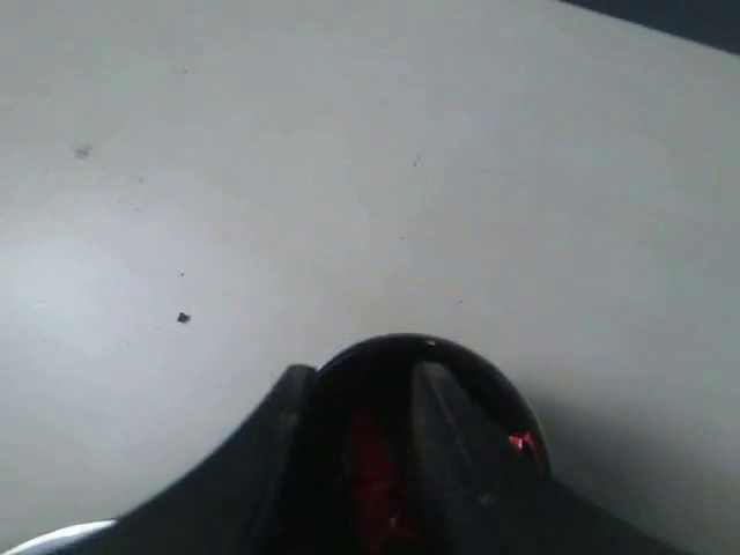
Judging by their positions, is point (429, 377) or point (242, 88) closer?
point (429, 377)

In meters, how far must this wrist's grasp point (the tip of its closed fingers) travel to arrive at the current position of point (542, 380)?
0.112

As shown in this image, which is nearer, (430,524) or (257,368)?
(430,524)

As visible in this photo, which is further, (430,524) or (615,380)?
(615,380)

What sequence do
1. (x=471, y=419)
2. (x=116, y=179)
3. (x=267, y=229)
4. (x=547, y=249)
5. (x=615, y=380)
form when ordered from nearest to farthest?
(x=471, y=419) → (x=615, y=380) → (x=547, y=249) → (x=267, y=229) → (x=116, y=179)

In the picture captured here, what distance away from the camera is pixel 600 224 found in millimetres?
226

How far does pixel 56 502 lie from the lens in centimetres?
23.0

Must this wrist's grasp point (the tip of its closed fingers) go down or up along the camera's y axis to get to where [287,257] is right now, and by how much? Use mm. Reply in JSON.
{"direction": "up", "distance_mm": 30}

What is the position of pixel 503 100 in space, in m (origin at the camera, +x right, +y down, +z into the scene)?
(0.060, -0.068, 0.254)

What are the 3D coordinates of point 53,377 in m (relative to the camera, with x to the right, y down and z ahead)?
(-0.136, 0.054, 0.249)

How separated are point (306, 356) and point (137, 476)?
0.267 feet

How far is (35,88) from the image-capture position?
31.3cm

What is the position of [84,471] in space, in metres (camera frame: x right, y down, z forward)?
(-0.114, 0.088, 0.232)

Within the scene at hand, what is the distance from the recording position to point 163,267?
25.8 cm

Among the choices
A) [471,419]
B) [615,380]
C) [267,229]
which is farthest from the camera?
[267,229]

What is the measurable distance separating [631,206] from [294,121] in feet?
0.502

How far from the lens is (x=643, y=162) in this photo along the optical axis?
0.231 m

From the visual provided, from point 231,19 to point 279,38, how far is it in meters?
0.032

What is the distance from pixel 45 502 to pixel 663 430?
236mm

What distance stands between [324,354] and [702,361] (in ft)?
0.452

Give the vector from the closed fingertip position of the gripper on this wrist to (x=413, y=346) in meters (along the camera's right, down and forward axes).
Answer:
(0.013, -0.007, 0.034)

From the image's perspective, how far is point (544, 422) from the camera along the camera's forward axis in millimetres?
205

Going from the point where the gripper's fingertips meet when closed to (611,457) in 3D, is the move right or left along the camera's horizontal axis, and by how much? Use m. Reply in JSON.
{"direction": "right", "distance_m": 0.084}

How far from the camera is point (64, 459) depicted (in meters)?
0.235

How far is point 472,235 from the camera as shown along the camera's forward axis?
235 mm

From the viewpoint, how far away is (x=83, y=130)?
0.295m
